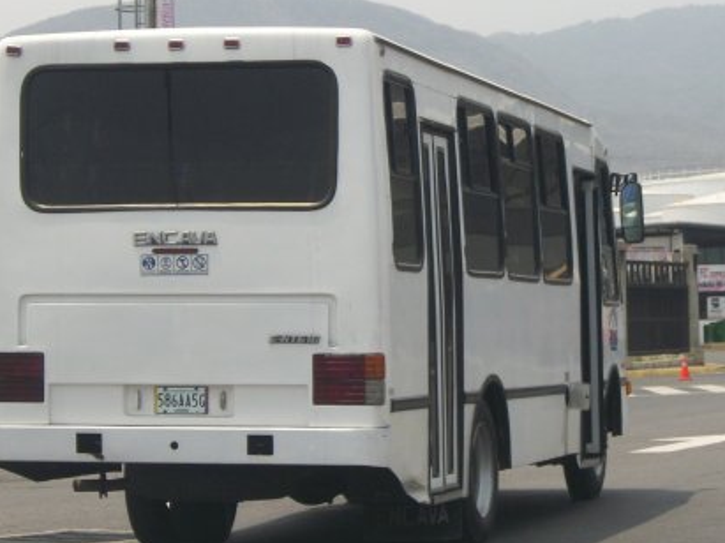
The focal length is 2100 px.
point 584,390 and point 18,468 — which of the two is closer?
point 18,468

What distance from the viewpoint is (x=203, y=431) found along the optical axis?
12527mm

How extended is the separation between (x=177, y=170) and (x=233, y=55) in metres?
0.78

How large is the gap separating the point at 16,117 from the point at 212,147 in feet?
4.33

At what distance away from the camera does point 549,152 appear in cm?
1672

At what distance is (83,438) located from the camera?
41.7 feet

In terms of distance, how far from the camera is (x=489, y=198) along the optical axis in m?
14.8

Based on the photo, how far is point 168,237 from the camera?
41.8 feet

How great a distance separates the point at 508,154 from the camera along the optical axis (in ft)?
50.8

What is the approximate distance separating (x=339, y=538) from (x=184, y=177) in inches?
147

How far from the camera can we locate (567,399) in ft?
56.0

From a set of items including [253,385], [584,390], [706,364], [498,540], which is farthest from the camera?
[706,364]

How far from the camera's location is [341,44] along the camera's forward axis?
12678 mm

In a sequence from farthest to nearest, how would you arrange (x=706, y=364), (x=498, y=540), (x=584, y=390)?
(x=706, y=364) > (x=584, y=390) > (x=498, y=540)

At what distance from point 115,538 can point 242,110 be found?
4411mm

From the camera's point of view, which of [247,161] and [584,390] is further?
[584,390]

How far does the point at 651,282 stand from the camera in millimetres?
60832

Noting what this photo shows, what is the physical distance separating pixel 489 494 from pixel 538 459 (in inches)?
56.8

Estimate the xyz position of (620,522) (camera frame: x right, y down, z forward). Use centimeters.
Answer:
(196, 191, 1608)

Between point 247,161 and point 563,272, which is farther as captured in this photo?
point 563,272

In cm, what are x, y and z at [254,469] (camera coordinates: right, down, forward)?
(-65, 119, 1263)

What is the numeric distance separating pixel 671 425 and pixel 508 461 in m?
15.5

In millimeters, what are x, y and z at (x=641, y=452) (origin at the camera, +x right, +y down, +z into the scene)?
(3235, 2097, 24484)
